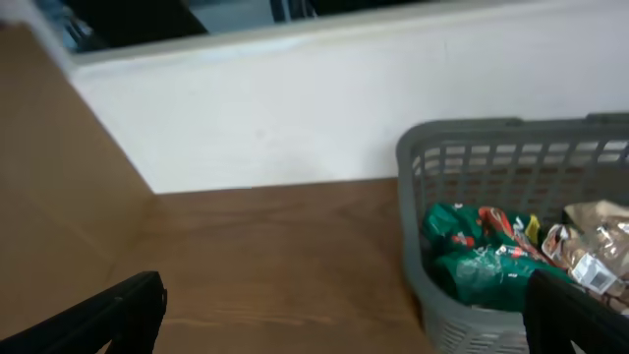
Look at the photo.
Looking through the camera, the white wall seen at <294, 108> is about 674 mm away.
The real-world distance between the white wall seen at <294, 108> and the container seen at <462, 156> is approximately 346 mm.
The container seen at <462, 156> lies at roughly 498 mm from the camera.
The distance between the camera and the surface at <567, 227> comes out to 463 mm.
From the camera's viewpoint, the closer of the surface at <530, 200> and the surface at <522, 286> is the surface at <522, 286>.
